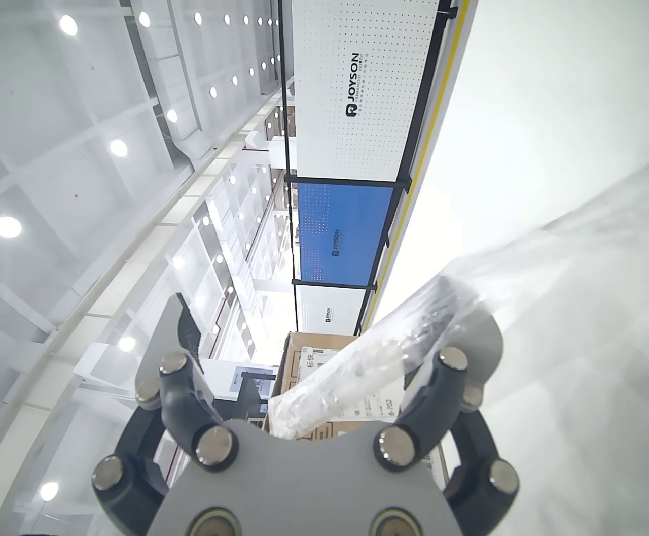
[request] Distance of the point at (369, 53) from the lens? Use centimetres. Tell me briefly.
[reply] Close to 151.3cm.
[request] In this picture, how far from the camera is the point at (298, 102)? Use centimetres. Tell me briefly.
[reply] It's 172.4cm away.
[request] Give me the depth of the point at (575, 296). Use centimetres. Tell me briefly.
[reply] Looks like 11.3cm.
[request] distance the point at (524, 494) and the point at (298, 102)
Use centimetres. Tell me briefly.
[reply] Roughly 209.4cm.
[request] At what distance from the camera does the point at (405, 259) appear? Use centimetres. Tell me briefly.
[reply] About 37.3cm.
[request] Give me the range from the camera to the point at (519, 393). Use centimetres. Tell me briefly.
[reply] The camera is 14.7cm from the point at (519, 393).
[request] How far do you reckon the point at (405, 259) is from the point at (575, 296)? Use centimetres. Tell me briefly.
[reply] Estimated: 26.1cm.
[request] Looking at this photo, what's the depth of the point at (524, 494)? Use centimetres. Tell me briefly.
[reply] I'd estimate 13.2cm.
